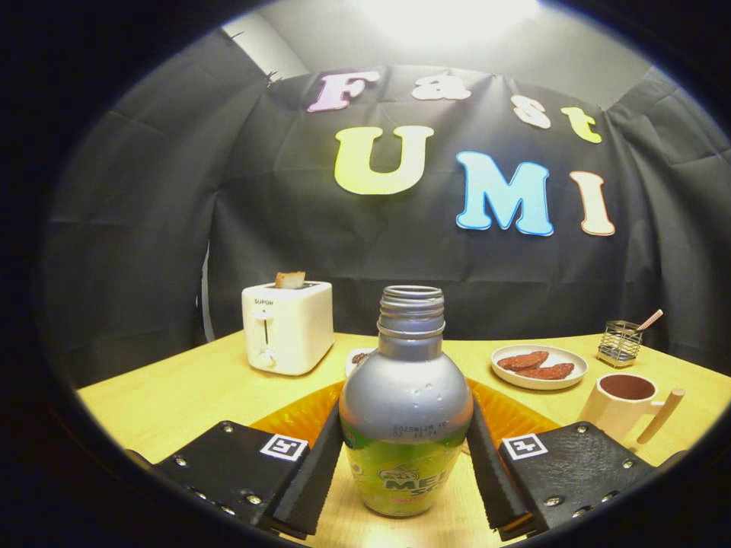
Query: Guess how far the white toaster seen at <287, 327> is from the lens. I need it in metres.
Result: 0.373
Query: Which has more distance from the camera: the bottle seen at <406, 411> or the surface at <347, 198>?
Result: surface at <347, 198>
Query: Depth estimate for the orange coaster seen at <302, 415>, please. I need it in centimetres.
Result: 9.9
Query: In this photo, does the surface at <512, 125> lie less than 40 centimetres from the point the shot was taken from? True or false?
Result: false
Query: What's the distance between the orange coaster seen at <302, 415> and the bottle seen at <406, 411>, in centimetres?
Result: 5.2
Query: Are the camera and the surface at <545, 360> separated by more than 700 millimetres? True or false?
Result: false
